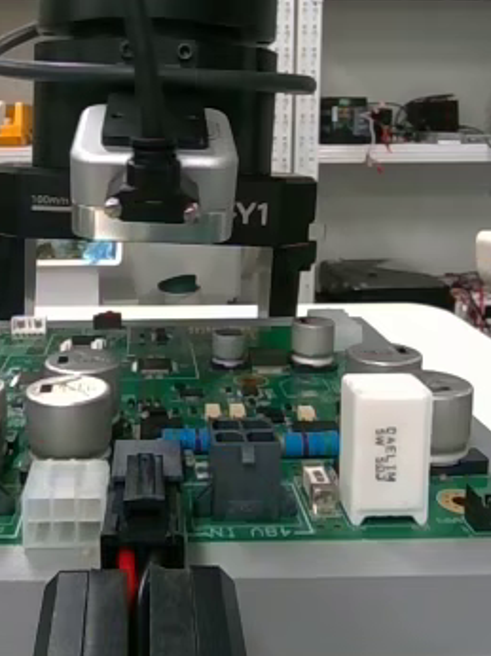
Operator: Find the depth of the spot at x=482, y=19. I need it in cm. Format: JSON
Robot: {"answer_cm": 296.1}
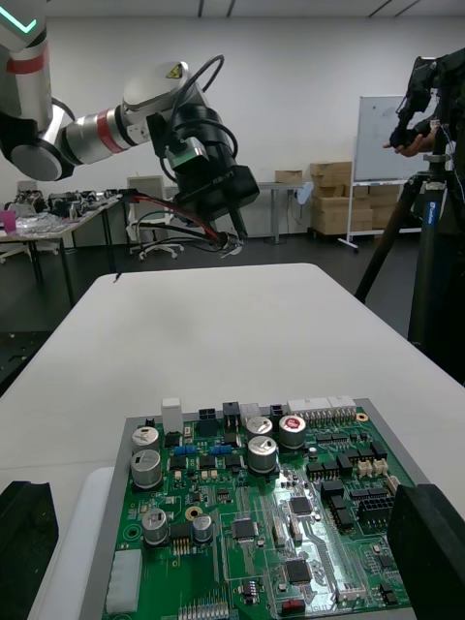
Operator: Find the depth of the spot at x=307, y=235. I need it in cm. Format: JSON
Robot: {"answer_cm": 548.7}
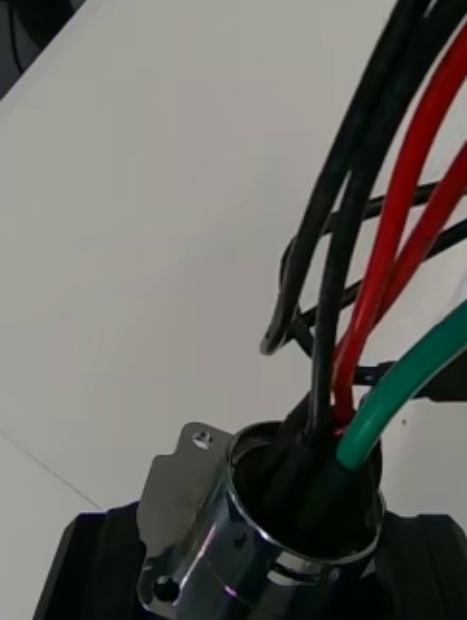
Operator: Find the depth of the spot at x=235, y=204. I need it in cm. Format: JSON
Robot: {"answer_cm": 37.3}
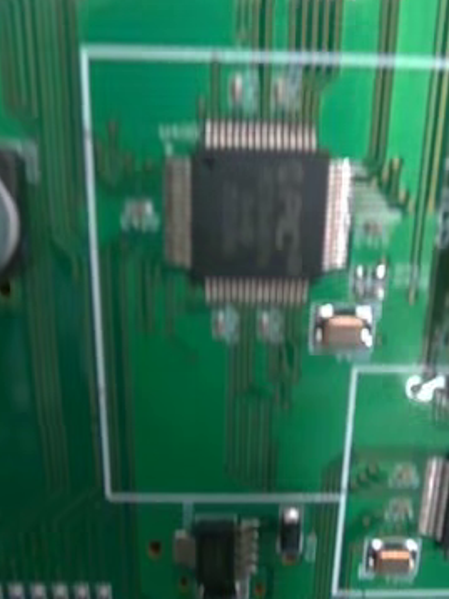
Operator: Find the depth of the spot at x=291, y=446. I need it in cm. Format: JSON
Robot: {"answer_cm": 5.5}
